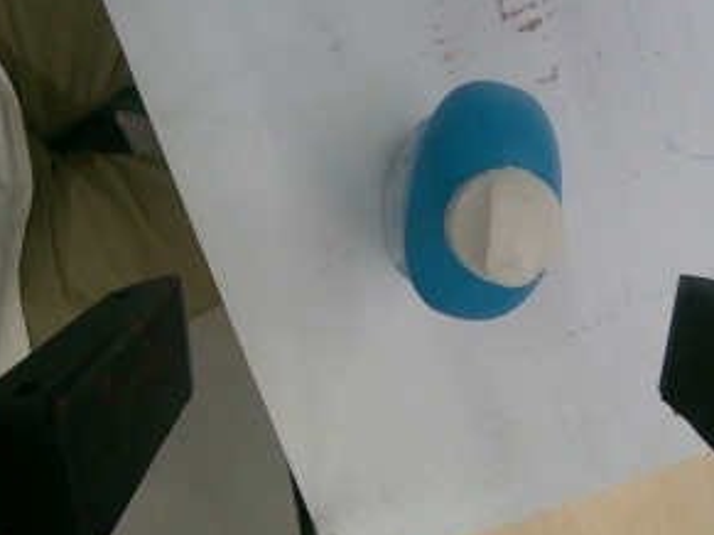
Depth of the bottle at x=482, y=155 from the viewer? 16.4 cm from the camera.
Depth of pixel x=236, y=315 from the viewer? 34.8 cm from the camera.
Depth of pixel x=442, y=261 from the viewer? 17.2 cm from the camera.
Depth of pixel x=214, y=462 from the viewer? 108.3 cm from the camera.
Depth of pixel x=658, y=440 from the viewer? 35.9 cm from the camera.
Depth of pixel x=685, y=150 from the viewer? 33.4 cm from the camera.
